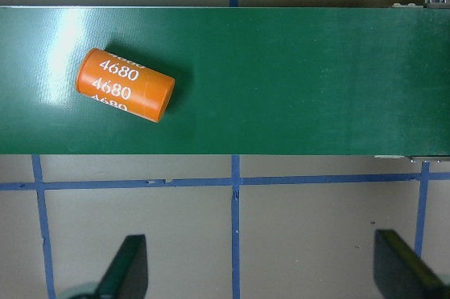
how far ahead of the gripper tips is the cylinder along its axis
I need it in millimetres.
193 mm
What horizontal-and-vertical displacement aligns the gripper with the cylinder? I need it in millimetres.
left by 119 mm, up by 59 mm
